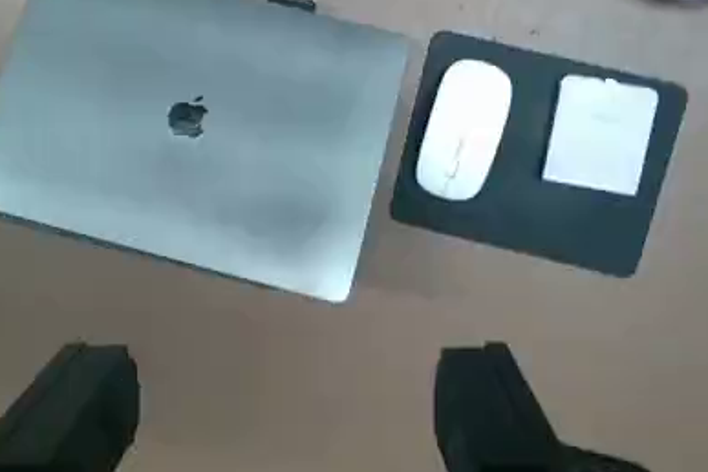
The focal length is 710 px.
the white mouse @ [461, 127] grip opening (cm) = 5.8
longest extent of the white mouse @ [461, 127] (cm) = 11.1
viewer distance to the laptop @ [193, 123] (cm) = 53.9
depth to the white mouse @ [461, 127] (cm) = 55.2
